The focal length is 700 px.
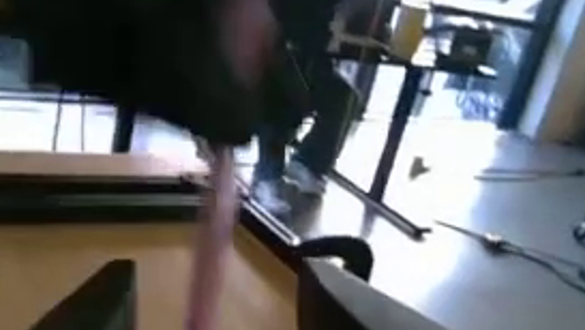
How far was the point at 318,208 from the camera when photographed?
128.09 inches

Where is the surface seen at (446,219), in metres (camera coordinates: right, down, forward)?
(0.718, 0.265, 3.540)

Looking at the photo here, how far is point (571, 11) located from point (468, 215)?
224.3cm

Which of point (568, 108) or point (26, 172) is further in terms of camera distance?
point (568, 108)

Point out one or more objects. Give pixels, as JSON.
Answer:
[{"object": "pen", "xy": [211, 247]}]

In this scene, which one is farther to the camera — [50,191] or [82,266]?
[50,191]

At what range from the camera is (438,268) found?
2971 millimetres

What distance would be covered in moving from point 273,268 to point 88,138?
7.871 ft

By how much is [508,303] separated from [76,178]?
242.1 centimetres

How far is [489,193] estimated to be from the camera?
4.110m

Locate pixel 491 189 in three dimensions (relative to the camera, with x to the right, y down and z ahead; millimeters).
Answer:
(1097, 141, 4212)

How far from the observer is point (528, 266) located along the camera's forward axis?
324.7cm

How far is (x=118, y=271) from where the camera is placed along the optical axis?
9.4 centimetres

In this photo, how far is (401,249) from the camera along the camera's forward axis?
3.071m

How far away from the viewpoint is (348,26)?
9.046 feet

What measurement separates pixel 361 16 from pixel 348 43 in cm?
11.9

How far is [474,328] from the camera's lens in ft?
8.388

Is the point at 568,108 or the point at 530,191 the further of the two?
the point at 568,108
